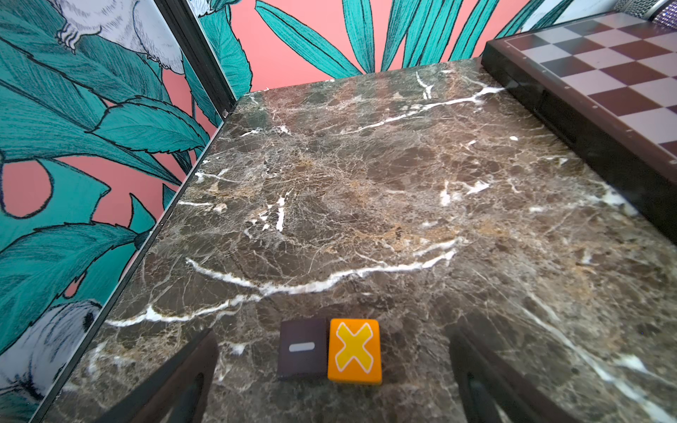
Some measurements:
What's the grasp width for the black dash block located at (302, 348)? 3.0 centimeters.
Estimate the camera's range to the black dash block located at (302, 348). 13.9 centimeters.
